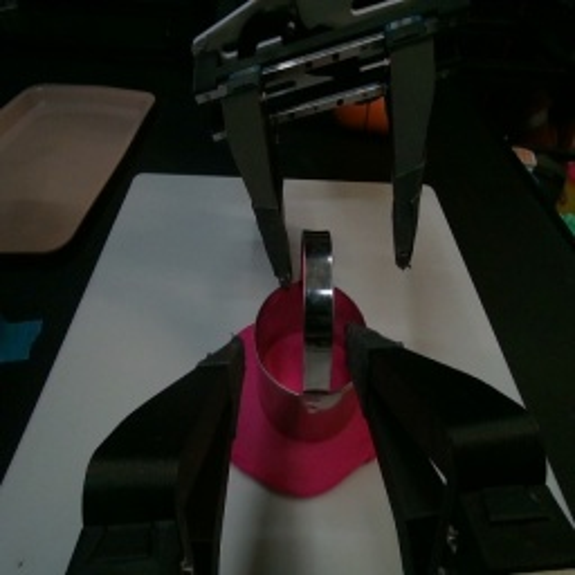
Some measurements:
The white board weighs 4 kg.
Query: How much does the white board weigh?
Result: 4 kg
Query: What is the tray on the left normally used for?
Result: Carrying or holding items
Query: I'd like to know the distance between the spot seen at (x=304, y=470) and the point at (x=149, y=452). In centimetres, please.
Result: 11.3cm
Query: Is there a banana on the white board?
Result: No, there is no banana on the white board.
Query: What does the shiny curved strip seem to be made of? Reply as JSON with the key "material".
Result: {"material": "metal"}
